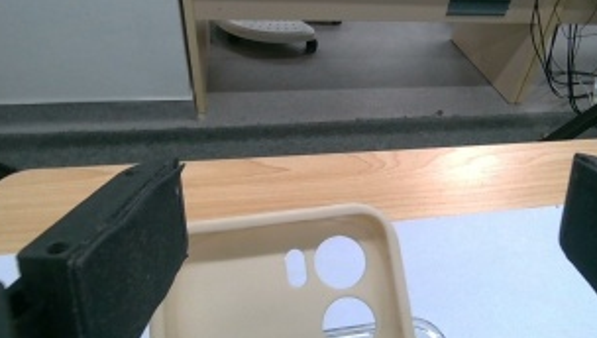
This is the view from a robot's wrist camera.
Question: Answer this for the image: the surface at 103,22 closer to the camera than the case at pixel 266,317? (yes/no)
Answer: no

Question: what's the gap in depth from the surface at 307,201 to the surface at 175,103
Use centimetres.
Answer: 107.7

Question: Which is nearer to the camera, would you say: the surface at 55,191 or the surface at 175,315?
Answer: surface at 175,315

